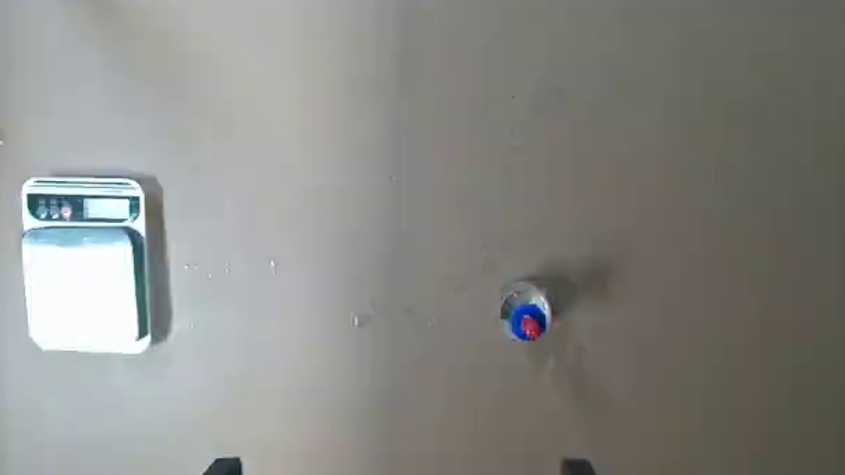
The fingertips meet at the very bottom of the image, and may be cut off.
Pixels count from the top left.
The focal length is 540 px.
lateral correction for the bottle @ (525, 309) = Right.
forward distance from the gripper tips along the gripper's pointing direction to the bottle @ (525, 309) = 36 centimetres.
